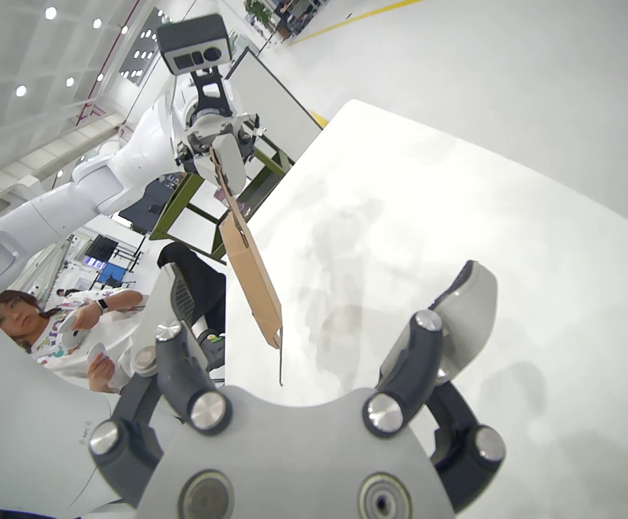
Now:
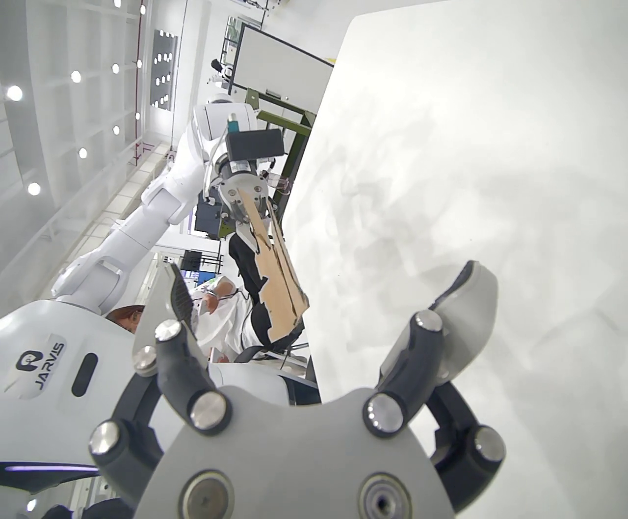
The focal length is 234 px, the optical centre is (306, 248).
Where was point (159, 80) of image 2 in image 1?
[139, 54]
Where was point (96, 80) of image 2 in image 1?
[71, 25]
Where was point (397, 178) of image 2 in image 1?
[357, 256]
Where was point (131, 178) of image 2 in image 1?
[65, 137]
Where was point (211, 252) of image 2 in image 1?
[130, 246]
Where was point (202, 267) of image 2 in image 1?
[112, 259]
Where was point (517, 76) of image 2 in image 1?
[474, 217]
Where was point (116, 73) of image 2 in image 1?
[95, 28]
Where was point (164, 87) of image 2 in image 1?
[141, 62]
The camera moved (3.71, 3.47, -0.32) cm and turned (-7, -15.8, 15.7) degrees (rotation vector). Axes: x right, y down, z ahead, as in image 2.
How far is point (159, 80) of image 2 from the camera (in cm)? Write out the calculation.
Match in image 1: (139, 54)
Lens distortion: too large to triangulate
Estimated depth: about 581.1 cm
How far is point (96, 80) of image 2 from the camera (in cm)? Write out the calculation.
Match in image 1: (71, 25)
Lens distortion: too large to triangulate
Estimated depth: about 457.9 cm
